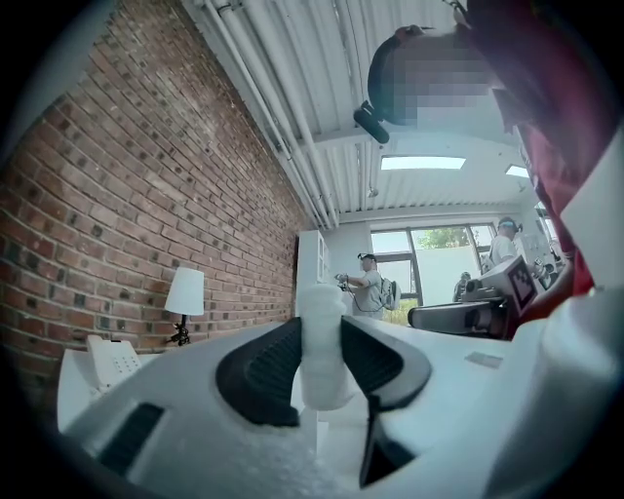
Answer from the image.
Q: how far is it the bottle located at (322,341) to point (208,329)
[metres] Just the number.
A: 0.88
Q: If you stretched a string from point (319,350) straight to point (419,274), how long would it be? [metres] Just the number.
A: 3.42
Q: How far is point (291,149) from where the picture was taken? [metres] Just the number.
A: 1.46
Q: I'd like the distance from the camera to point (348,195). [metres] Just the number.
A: 2.71
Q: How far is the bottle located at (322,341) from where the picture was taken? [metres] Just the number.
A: 0.10
